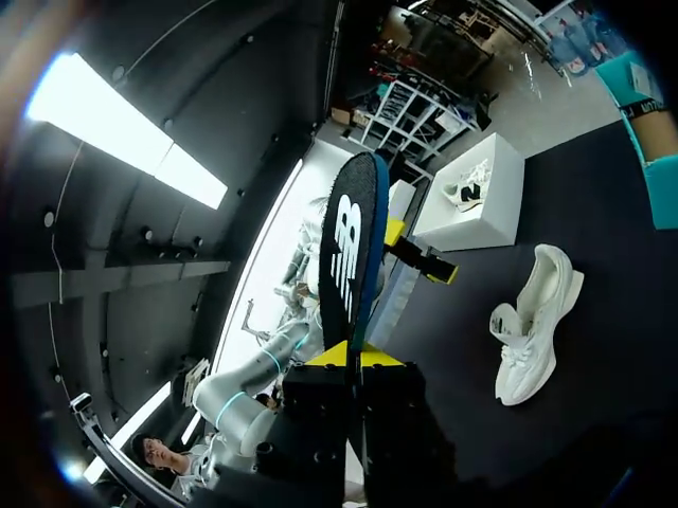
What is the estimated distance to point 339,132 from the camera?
4612mm

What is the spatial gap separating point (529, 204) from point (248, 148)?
4.473 meters

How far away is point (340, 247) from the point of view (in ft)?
0.444

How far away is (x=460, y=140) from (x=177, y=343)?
22.279 feet

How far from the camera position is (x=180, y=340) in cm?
359.9

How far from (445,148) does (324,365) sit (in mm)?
4362

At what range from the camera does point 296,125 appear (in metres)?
4.446

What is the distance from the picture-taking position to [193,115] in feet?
5.701

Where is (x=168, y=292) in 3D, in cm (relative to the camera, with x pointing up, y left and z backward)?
(-56.6, 326.9, -286.6)

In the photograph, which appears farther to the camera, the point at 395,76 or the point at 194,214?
the point at 194,214

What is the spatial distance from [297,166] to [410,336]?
4.660m

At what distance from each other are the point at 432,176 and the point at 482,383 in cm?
385.0

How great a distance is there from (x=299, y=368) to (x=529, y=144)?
7.710 ft

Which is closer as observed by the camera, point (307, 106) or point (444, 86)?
point (444, 86)

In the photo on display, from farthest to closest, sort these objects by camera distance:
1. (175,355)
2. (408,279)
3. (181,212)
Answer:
1. (175,355)
2. (181,212)
3. (408,279)

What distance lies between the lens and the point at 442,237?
68.2 cm

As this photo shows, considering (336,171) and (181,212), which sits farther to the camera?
(336,171)

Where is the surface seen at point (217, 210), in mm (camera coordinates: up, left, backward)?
(974, 2654, -3633)

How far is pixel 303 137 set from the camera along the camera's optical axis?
14.773 ft

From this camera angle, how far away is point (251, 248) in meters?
4.451

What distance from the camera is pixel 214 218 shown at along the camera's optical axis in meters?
3.644

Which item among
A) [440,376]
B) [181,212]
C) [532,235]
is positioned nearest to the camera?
[532,235]

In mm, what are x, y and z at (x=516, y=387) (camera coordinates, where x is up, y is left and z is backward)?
(-211, -267, -250)
